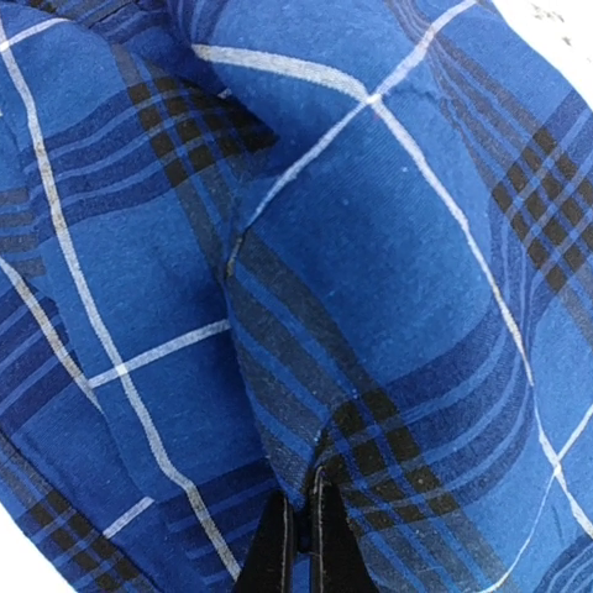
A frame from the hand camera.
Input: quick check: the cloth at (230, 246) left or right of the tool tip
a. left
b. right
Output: a. left
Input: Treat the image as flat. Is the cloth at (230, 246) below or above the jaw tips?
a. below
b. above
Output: b. above
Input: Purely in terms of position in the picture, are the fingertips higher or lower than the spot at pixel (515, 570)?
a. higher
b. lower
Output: a. higher
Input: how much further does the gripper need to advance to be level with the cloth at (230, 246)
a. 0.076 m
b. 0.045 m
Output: b. 0.045 m
